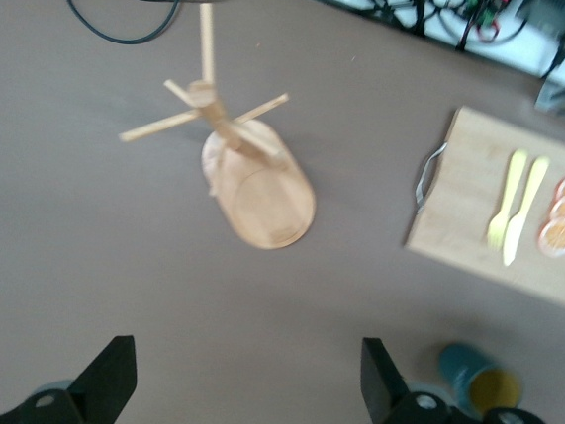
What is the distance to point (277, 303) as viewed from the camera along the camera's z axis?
2.056 ft

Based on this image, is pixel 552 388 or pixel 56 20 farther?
pixel 552 388

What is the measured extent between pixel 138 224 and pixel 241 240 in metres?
0.171

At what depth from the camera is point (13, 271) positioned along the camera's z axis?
609mm

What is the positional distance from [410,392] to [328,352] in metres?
0.548

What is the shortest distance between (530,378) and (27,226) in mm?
870

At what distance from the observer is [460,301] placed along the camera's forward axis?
2.093ft

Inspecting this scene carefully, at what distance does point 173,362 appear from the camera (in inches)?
24.55

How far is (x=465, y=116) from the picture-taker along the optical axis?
61.2 centimetres

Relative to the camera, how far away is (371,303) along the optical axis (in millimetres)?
633

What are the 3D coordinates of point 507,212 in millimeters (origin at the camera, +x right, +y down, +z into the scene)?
(356, 0, 614)

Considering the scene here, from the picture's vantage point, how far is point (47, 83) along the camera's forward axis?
604mm

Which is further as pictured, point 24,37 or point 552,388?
point 552,388

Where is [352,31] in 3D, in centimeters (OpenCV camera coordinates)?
(11.3, -29.2, 62.0)

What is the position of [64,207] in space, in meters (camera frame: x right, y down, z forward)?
(-0.353, -0.008, 0.610)

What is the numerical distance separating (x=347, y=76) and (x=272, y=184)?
0.213 metres

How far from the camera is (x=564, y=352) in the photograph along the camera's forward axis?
0.647 metres

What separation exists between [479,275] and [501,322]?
0.294ft

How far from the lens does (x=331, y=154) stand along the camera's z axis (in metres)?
0.624

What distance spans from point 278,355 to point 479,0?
0.654 m
